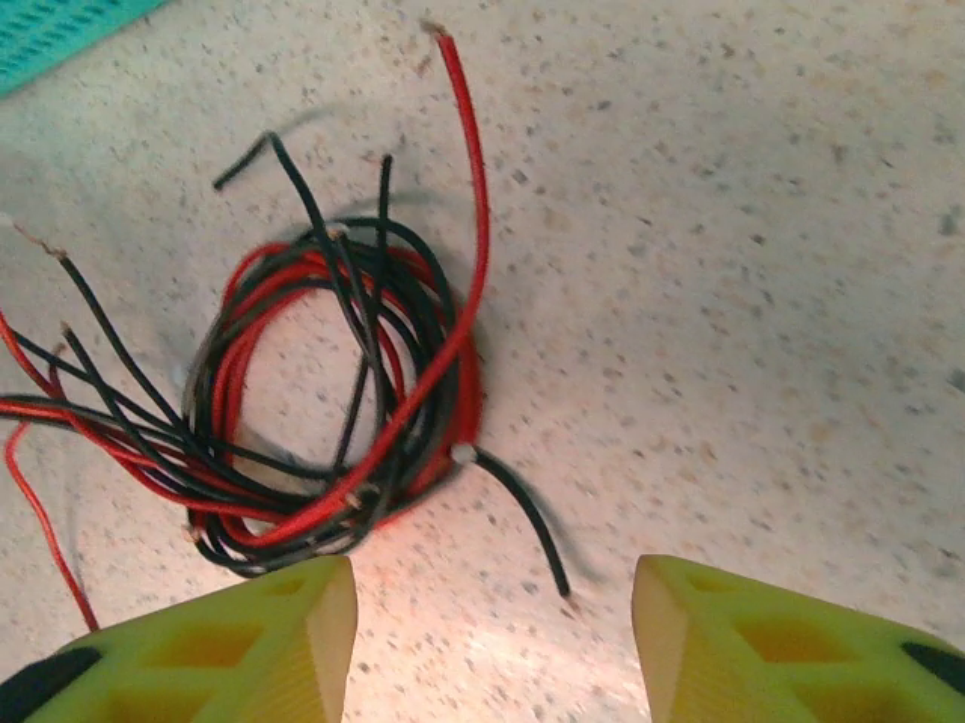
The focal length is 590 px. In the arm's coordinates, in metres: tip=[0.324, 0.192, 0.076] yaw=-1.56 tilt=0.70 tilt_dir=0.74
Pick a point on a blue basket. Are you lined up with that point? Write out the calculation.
Blue basket: at (41, 30)
Spot straight below the gripper: (619, 513)
Error right in the picture ≈ -0.230 m
Error up in the picture ≈ 0.183 m
Picture right, in the arm's axes = (cos(yaw), sin(yaw)) = (cos(-1.56), sin(-1.56)) = (0.011, -1.000)
Picture up, in the arm's axes = (-sin(yaw), cos(yaw)) = (1.000, 0.011)
Move = error right × picture right + error up × picture up = -0.230 × (0.011, -1.000) + 0.183 × (1.000, 0.011) = (0.180, 0.232) m
Target = tip + move = (0.324, 0.192) + (0.180, 0.232) = (0.504, 0.424) m
Length of the move = √(0.180² + 0.232²) = 0.294 m
Lined up (within 0.02 m)? 0.294 ≥ 0.02, so no
